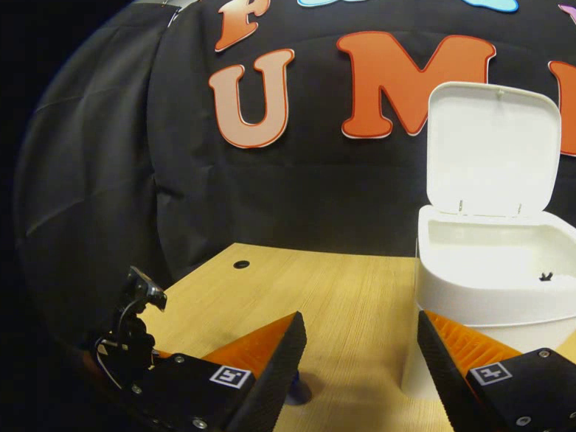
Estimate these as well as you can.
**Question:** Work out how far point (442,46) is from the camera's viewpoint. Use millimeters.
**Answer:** 272 millimeters

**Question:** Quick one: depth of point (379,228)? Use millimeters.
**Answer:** 590 millimeters

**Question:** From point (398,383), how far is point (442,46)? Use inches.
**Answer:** 28.3 inches

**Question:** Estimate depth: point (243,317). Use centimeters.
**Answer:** 50.3 centimeters

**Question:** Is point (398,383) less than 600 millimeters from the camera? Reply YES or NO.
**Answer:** YES

